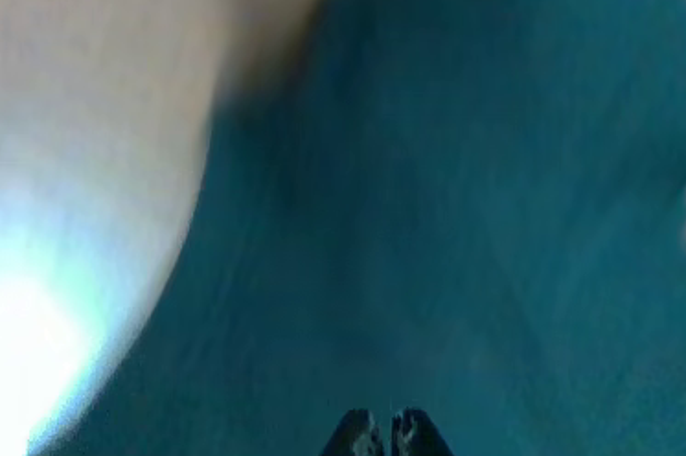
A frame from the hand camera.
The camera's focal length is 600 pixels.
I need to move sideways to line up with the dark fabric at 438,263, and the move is 0.022 meters to the right.
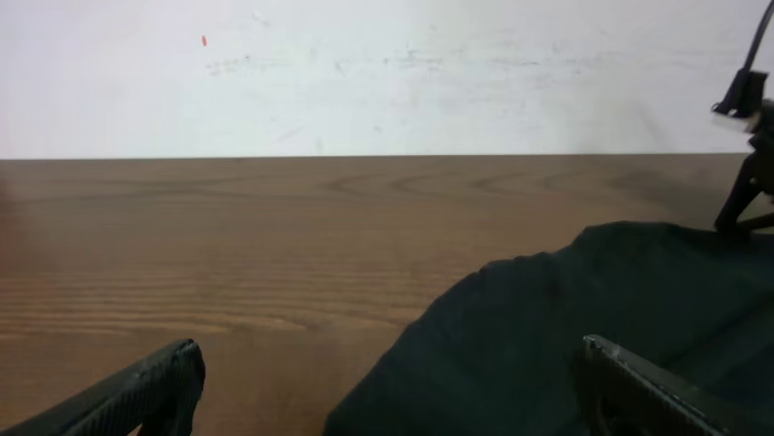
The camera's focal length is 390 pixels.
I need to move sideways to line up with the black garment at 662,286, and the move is 0.252 meters to the right.
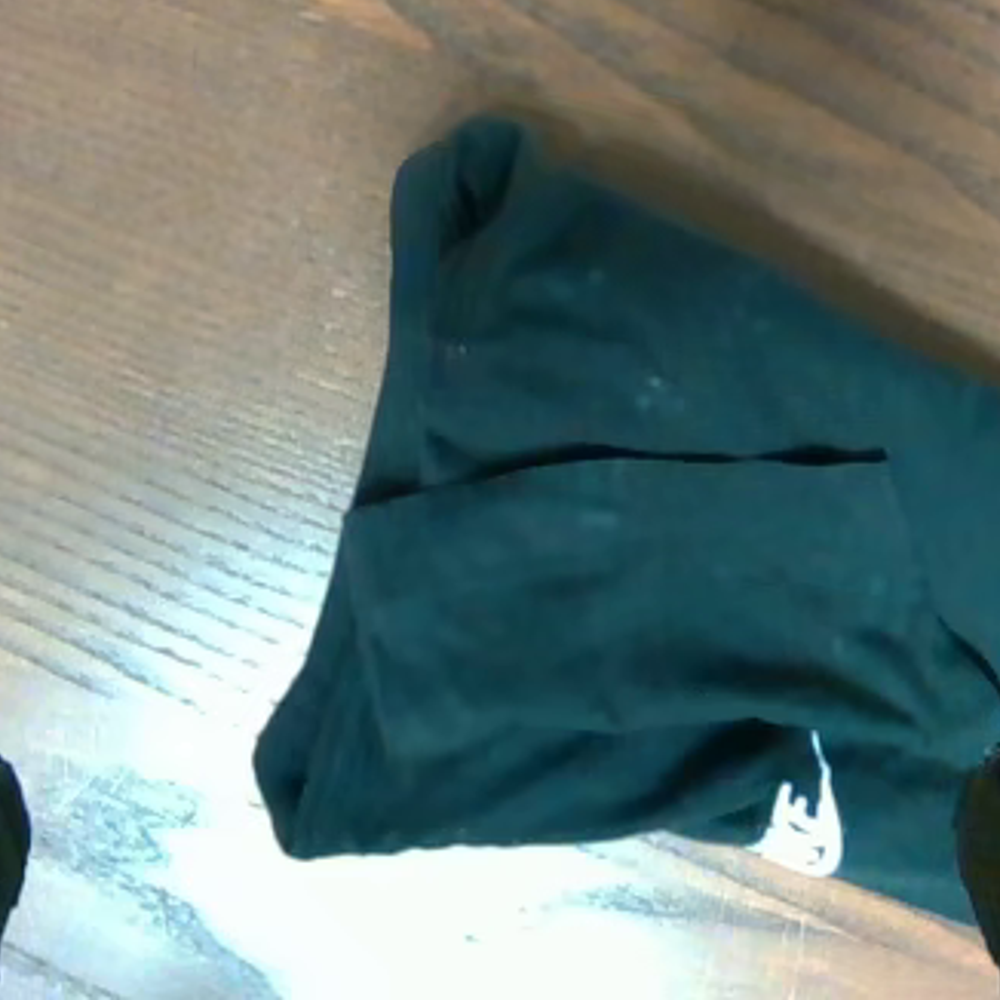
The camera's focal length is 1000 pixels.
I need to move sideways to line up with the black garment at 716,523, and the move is 0.055 meters to the right.
